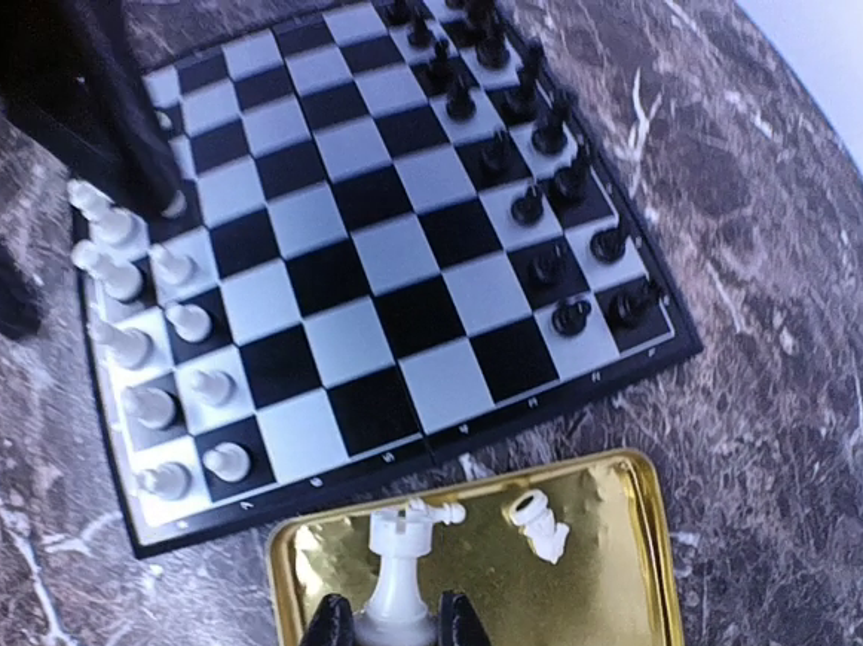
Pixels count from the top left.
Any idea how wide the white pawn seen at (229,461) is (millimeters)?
18 millimeters
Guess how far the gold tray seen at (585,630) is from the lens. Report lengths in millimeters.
199 millimeters
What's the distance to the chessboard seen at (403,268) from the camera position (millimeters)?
224 millimeters
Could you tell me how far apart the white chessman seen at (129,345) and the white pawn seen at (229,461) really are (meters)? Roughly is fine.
0.07 meters
